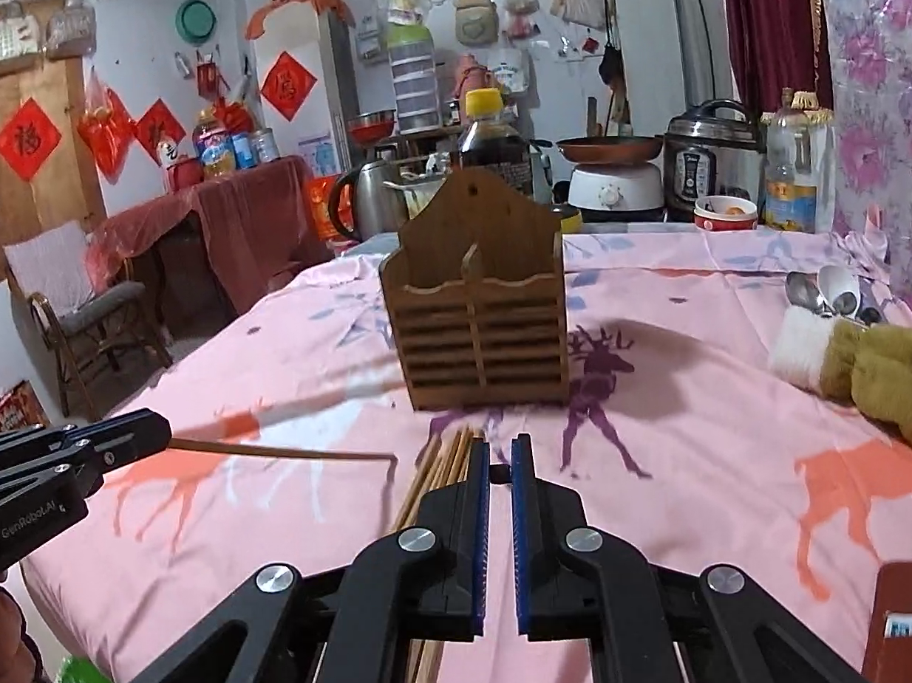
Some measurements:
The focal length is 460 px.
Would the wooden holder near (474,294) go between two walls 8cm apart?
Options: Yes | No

No

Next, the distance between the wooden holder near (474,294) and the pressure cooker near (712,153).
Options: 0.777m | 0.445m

0.777m

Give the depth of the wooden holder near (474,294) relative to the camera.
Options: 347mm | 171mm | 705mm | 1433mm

347mm

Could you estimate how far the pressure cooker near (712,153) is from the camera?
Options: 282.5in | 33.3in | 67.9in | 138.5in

33.3in

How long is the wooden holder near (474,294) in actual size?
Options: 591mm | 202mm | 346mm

202mm

